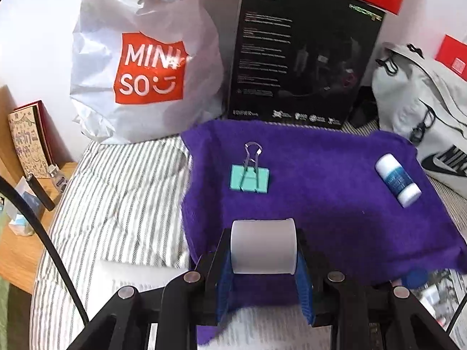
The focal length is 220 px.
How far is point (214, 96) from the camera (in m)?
0.31
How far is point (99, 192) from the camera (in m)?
0.22
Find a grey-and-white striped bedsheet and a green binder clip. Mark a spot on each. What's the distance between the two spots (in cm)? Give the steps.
Grey-and-white striped bedsheet: at (119, 207), depth ≈ 21.4 cm
Green binder clip: at (247, 178), depth ≈ 24.7 cm
Offset in the image plane ≈ 15.1 cm
Depth offset = 24.7 - 21.4 = 3.3 cm
Total distance = √(offset in the image plane² + depth offset²) = √(15.1² + 3.3²) = 15.5 cm
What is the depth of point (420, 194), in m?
0.28
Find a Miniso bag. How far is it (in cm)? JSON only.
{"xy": [147, 70], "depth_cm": 19.2}
